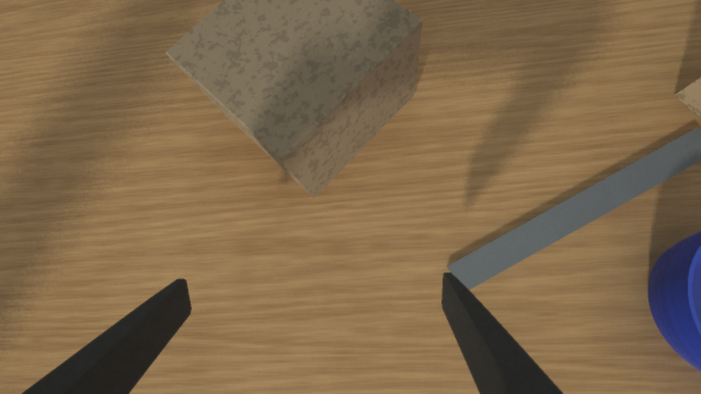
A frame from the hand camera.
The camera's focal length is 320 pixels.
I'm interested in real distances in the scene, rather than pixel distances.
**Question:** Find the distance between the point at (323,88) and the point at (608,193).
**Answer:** 146 mm

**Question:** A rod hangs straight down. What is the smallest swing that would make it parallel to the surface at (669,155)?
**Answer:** 90°

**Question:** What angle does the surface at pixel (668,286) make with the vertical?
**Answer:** 6°

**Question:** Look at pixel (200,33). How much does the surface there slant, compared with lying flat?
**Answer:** 0°

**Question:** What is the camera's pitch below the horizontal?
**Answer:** 73°

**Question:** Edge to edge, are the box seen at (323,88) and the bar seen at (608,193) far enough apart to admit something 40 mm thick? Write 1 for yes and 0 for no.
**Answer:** 1

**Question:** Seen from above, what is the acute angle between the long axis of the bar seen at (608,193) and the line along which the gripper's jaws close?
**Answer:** 27°

